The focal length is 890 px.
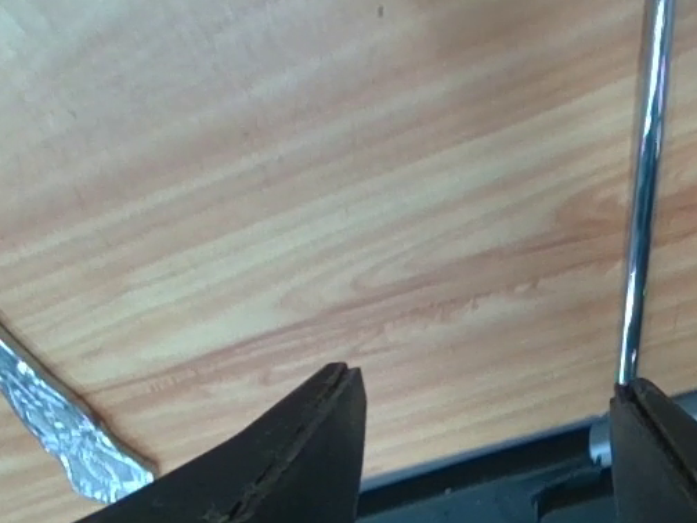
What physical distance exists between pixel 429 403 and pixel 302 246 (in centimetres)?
6.7

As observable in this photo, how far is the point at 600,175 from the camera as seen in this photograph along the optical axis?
0.204 m

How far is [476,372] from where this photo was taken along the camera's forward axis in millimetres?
250

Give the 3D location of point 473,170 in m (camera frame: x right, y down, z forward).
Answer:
(0.030, -0.021, 0.206)

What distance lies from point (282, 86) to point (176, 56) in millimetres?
22

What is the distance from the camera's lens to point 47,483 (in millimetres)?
297

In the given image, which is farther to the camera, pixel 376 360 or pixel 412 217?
pixel 376 360

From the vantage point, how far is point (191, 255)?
0.230 meters

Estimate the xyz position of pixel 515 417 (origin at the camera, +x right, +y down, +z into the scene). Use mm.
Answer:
(50, 47, 262)

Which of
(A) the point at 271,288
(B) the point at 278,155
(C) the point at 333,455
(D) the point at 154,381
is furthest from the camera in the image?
(D) the point at 154,381

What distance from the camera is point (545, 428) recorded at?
0.871ft

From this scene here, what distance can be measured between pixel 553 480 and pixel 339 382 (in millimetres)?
164

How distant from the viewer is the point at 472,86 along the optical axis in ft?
0.631

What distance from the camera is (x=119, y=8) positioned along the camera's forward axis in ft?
0.619

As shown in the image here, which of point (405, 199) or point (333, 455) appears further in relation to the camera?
point (405, 199)

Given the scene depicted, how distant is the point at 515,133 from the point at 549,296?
52 mm

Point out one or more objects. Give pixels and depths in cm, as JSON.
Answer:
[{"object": "slim silver chopstick", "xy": [652, 97], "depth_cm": 18.9}, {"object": "bench", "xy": [242, 97], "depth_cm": 20.0}]

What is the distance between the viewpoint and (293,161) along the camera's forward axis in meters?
0.209
